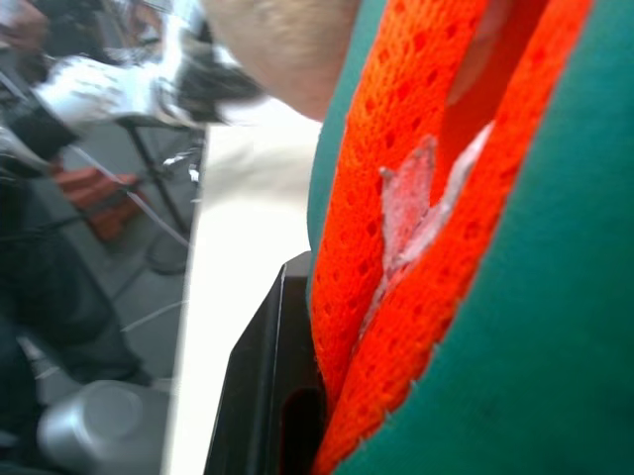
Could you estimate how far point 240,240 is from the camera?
1.037 ft

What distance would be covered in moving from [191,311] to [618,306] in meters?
0.265

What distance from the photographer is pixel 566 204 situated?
45 millimetres

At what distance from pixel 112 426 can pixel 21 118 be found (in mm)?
292

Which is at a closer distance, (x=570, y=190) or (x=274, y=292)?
(x=570, y=190)

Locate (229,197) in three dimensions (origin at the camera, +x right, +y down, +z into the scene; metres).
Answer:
(-0.077, -0.037, 0.366)

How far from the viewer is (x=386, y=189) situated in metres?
0.056

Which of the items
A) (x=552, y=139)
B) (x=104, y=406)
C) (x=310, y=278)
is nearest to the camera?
(x=552, y=139)

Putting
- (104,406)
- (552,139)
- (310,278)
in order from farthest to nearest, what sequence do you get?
(104,406) > (310,278) > (552,139)

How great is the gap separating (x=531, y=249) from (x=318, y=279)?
0.097 feet

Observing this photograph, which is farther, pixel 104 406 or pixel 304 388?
pixel 104 406

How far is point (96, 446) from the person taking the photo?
0.356 metres

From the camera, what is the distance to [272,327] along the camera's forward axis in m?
0.064

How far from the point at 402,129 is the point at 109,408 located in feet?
1.426

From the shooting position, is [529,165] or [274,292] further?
[274,292]

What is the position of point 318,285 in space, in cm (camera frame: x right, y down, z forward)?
(0.1, 0.7, 6.1)

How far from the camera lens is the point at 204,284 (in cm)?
29.3

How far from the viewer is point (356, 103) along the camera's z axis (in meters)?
0.056

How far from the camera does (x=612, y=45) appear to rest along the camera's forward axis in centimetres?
4.2

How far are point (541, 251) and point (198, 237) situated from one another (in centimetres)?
31.5

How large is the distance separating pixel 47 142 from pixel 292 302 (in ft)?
1.217

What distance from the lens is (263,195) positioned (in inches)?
13.81

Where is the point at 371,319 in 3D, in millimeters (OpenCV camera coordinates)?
(8, 12, 55)
